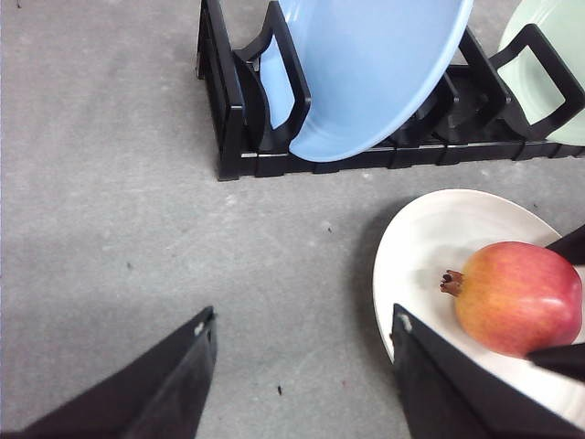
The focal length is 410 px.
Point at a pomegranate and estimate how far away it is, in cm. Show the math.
Position in the image: (521, 297)
Edge pixels: (498, 242), (529, 352)
Apparent size = √((529 − 498)² + (352 − 242)²) = 114 px
Physical size ≈ 7.2 cm
Depth = focal length × physical size / apparent size = 410 × 7.2 / 114 = 25.9 cm
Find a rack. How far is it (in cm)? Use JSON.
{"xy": [238, 137], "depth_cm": 28.8}
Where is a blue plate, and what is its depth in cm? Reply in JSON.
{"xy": [366, 73], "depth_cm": 30.8}
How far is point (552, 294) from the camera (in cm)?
24.9
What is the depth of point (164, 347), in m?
0.098
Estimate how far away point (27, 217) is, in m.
0.272
